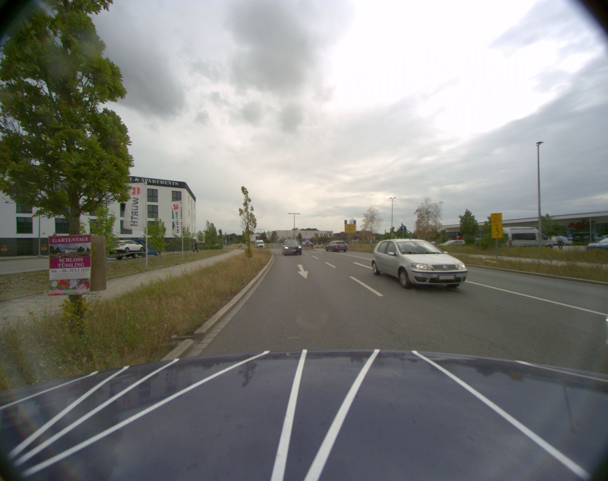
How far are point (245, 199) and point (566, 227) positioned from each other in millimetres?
65238

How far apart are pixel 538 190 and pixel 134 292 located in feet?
102

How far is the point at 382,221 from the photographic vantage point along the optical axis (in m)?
40.5

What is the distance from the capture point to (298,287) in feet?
24.9

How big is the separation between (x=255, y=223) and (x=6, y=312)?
37.9 feet

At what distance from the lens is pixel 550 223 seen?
50274 mm

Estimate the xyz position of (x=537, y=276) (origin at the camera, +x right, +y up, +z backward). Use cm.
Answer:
(939, -136, -862)

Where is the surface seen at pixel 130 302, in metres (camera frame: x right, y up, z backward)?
(-4.46, -1.52, -5.44)

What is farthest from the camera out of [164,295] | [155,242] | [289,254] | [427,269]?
[289,254]

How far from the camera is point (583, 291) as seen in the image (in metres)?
6.48

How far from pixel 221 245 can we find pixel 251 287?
146 feet

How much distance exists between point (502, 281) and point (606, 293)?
2296mm

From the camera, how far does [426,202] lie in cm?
2624

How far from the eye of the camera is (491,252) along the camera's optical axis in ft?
56.6

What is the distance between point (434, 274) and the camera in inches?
221

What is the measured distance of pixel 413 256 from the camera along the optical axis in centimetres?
758

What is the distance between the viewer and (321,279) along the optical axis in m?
9.14

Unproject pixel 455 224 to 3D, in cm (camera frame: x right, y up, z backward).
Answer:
(4706, 563, -6664)

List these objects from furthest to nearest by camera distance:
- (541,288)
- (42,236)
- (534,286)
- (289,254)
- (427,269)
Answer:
(42,236) > (289,254) > (534,286) > (541,288) > (427,269)

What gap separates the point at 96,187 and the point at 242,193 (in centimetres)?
1329

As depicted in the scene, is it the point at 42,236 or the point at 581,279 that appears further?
the point at 42,236

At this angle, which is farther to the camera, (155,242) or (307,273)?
(155,242)
